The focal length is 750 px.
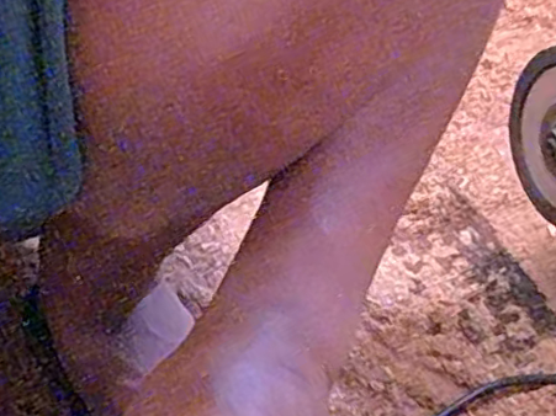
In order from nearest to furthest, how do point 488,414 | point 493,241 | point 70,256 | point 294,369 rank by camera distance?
point 294,369 < point 70,256 < point 488,414 < point 493,241

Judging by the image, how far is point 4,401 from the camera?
40.3cm

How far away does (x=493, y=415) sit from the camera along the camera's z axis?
1.537 feet

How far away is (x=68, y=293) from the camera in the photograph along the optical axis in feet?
1.319

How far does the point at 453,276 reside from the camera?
0.563 metres

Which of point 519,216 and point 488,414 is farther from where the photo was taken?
point 519,216

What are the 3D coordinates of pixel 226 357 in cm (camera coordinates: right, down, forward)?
(-1.8, 5.1, 25.7)

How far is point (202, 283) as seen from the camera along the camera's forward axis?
1.749ft

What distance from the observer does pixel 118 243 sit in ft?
1.288

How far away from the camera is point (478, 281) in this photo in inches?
22.07

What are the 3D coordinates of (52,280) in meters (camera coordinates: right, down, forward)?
(-0.119, 0.039, 0.405)

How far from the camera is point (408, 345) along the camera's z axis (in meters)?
0.508

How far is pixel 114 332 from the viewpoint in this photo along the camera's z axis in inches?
15.52

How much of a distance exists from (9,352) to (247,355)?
0.654 ft

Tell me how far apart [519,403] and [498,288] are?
10.7 centimetres

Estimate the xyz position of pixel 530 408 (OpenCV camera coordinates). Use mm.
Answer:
(162, 129, 470)

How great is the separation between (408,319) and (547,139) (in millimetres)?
155

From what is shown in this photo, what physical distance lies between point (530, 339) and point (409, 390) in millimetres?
102

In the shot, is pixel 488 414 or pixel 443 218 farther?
pixel 443 218

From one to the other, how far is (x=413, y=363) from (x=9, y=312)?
256 millimetres

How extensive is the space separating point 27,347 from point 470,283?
318mm

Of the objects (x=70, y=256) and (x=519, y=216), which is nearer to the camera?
(x=70, y=256)

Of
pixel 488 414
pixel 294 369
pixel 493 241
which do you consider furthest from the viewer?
pixel 493 241
